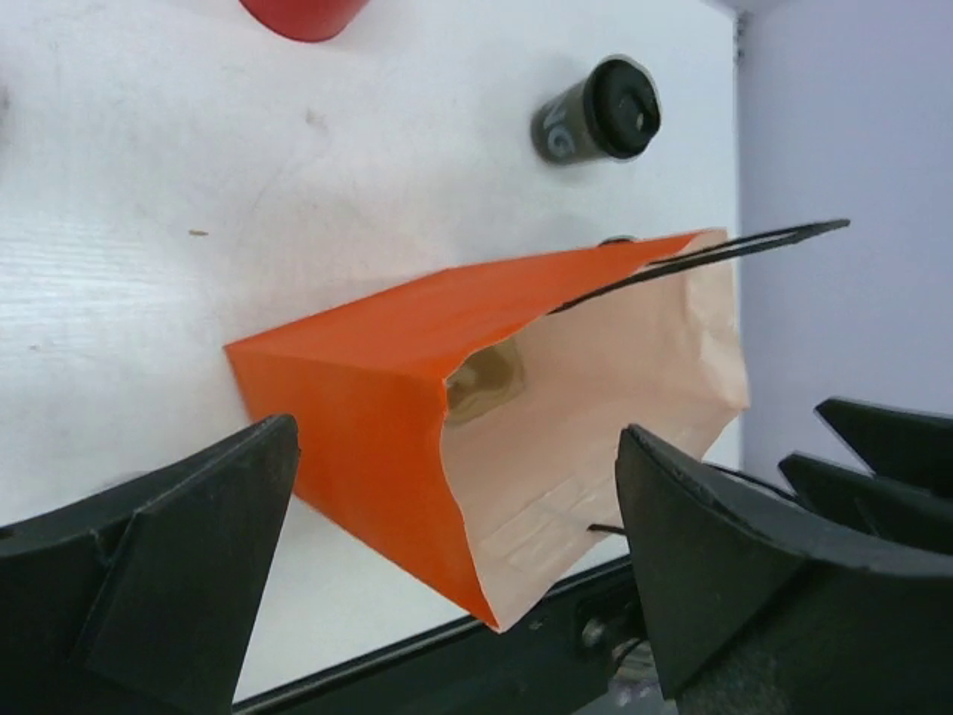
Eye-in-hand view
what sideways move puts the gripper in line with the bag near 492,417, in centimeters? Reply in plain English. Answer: The off-center distance of the bag near 492,417 from the gripper centerline is 1.7 cm right.
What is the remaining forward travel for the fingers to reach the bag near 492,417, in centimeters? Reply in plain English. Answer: The approach depth from the fingertips to the bag near 492,417 is about 17.6 cm.
